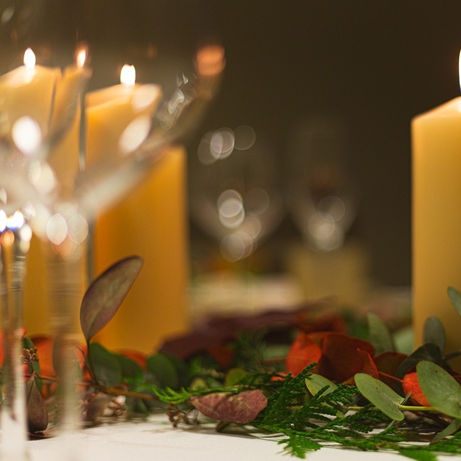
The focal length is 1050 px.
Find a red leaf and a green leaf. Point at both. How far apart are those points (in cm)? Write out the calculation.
Red leaf: pixel (231, 406), depth ≈ 51.6 cm
Green leaf: pixel (107, 295), depth ≈ 53.0 cm
Gap across the image ≈ 8.3 cm
Depth gap = 53.0 − 51.6 = 1.4 cm
Straight-line distance = √(gap across the image² + depth gap²) = √(8.3² + 1.4²) = 8.4 cm
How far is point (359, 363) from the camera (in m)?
0.530
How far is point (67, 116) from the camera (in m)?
0.477
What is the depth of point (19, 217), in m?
0.567
